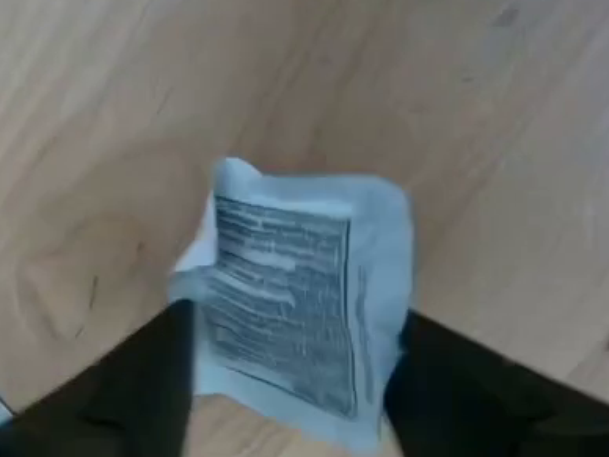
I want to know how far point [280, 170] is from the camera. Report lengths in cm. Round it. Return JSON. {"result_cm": 10}
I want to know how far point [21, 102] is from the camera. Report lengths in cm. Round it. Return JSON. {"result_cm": 9}
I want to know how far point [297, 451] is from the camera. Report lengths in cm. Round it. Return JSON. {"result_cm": 12}
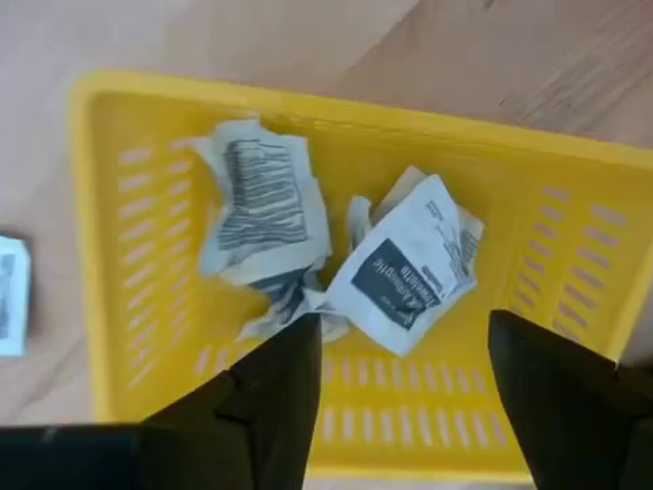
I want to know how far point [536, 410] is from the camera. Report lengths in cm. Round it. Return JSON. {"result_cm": 8}
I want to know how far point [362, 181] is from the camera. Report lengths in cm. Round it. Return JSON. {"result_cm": 16}
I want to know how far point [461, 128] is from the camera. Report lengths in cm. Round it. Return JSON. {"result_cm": 10}
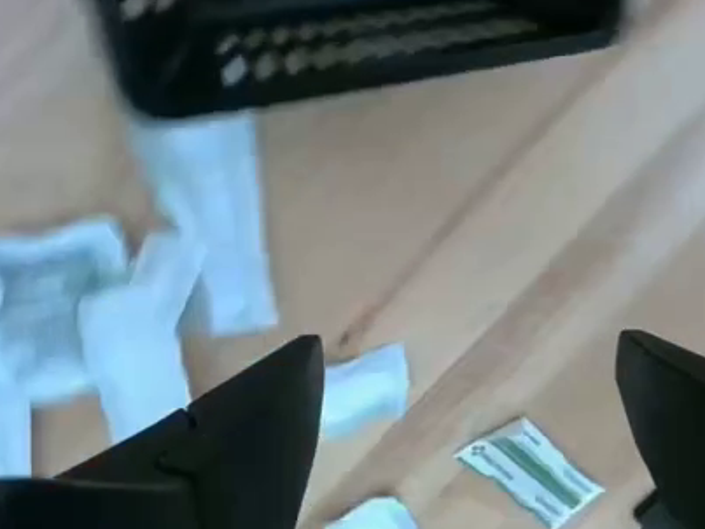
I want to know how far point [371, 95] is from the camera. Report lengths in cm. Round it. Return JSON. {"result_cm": 17}
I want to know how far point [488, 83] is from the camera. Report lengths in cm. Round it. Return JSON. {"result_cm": 17}
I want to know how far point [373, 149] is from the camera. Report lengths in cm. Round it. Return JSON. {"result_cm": 18}
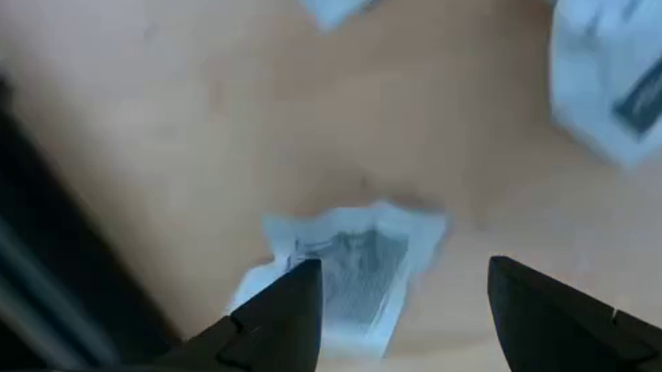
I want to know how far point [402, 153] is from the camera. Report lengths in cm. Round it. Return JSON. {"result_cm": 10}
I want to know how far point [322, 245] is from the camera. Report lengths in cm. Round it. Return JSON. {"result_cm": 12}
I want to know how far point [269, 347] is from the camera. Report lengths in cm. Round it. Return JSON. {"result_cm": 7}
